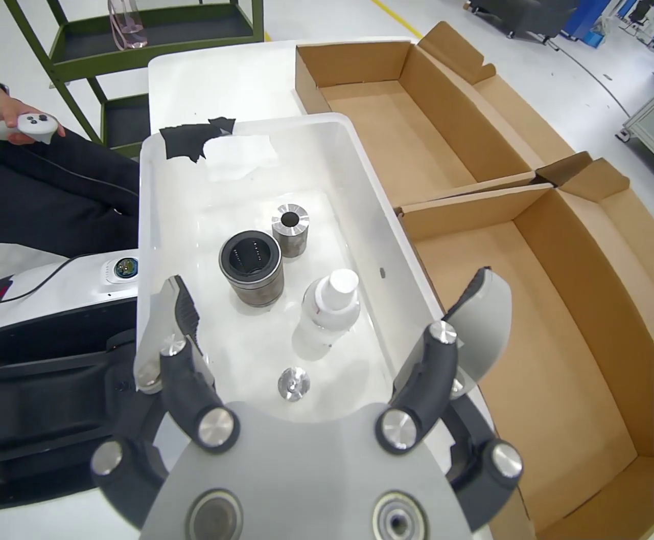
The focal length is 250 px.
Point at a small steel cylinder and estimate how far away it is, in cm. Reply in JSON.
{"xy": [291, 230], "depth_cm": 23.9}
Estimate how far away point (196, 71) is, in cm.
42.6
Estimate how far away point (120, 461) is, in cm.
6.1
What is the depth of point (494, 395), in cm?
23.1
